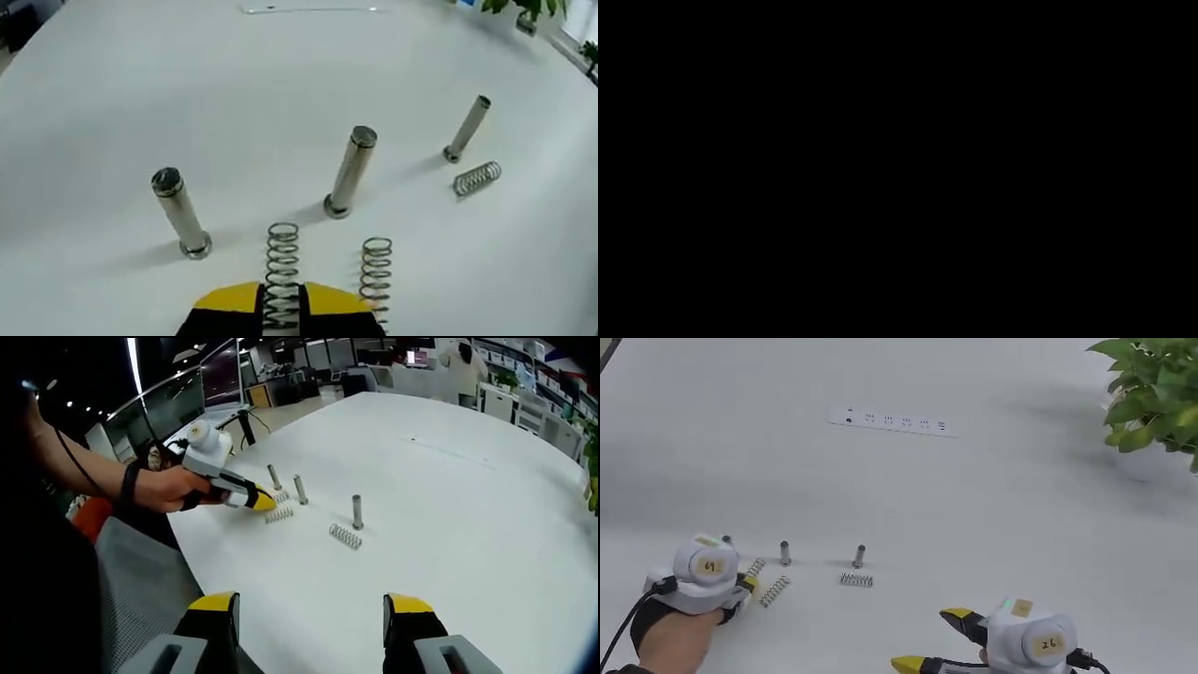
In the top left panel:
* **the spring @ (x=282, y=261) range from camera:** 133mm.
